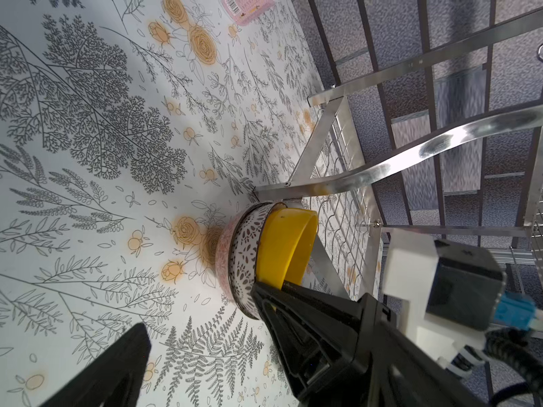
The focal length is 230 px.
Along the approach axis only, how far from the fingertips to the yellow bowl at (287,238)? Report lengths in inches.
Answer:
About 3.7 in, forward only.
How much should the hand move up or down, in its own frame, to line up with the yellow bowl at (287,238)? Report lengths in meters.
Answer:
It's 0.022 m down.
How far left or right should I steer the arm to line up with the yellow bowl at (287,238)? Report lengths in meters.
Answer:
Probably 0.024 m to the right.
